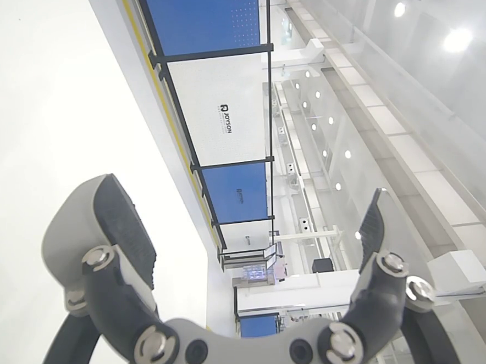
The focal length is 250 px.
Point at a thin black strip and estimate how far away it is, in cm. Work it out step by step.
Position in the image: (261, 48)
Endpoints: (156, 60), (273, 47)
Size in the image = sqrt((273 - 156)^2 + (60 - 47)^2) = 118 px
Real size ≈ 99.9 cm
Distance = focal length * real size / size in the image = 250 * 99.9 / 118 = 211.7 cm
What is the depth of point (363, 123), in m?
5.104
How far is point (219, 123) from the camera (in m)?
2.562
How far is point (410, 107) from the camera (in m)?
4.415
